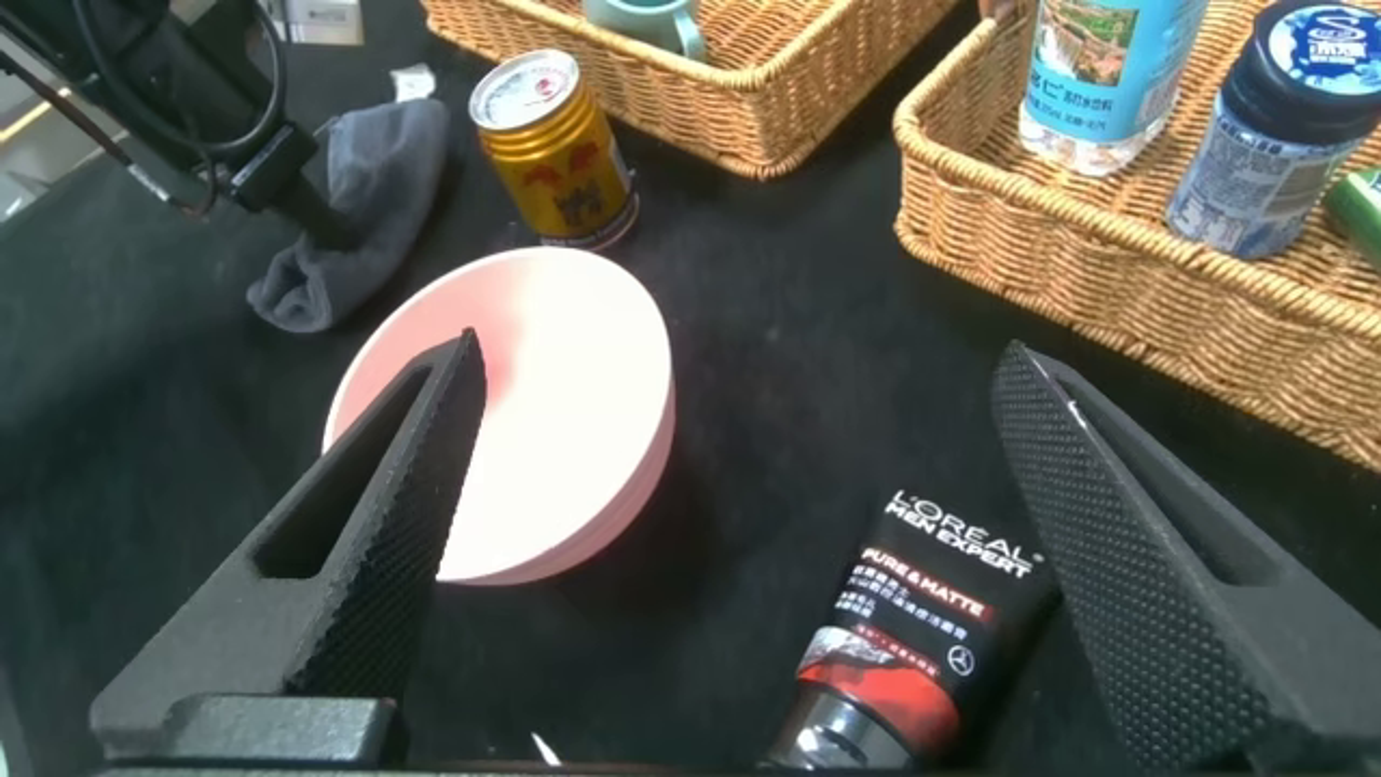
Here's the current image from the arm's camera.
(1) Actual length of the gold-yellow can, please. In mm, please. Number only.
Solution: 106
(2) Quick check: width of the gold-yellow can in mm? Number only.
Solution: 63
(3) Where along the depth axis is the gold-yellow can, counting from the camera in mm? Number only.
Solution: 348
